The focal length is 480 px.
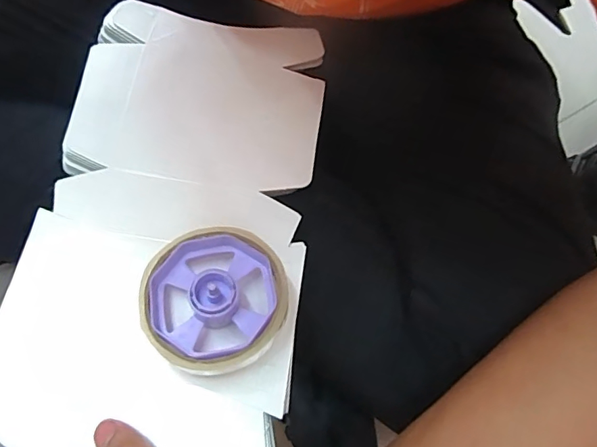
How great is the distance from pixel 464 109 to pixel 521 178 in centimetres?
8.8

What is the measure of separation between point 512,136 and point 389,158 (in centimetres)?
10.6

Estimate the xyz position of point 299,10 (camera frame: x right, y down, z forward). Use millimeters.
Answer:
(1, -153, 347)

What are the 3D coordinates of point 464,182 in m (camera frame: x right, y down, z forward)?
(0.141, -0.035, 0.420)

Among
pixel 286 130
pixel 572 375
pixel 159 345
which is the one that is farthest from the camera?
pixel 286 130

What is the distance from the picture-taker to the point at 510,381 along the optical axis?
22.1 centimetres

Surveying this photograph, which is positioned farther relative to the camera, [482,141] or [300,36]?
[482,141]

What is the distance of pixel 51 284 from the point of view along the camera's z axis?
30.8 cm

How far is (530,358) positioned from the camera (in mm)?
223

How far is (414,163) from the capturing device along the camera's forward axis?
44.9 centimetres

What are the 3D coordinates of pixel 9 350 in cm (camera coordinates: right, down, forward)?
(-17.5, 7.7, 28.4)

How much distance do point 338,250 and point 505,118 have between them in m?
0.182

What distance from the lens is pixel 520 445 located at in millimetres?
206

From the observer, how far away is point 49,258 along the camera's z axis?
313 millimetres

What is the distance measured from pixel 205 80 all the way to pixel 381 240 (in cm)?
20.7

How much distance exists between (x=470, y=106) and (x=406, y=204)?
0.103 meters

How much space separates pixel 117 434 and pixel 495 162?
0.344 m

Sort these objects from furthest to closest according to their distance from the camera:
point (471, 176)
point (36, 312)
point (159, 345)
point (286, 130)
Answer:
point (471, 176) → point (286, 130) → point (36, 312) → point (159, 345)

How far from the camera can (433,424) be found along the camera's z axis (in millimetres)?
234

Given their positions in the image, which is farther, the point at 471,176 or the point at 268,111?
the point at 471,176

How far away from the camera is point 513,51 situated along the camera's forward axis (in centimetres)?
43.3

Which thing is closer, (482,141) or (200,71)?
(200,71)

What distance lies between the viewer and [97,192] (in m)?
0.336
